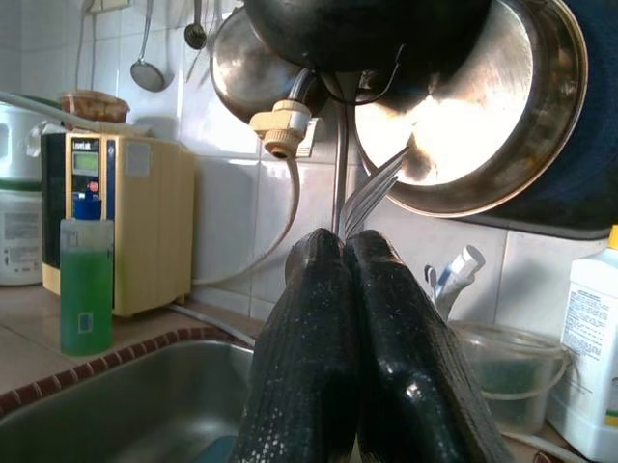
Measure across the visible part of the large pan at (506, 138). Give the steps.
Real span ≈ 14.3 cm
Edges: (454, 71), (536, 177)
Span in the image = √((536 - 454)² + (177 - 71)²) = 134 px
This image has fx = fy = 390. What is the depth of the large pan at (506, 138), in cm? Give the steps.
Distance from the camera = focal length · real span / span in the image = 390 · 14.3 / 134 = 41.6 cm
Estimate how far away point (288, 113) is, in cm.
38.3
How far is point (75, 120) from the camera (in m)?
0.594
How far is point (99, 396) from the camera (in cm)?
47.8
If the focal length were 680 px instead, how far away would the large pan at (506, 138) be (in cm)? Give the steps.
Distance from the camera = focal length · real span / span in the image = 680 · 14.3 / 134 = 72.6 cm
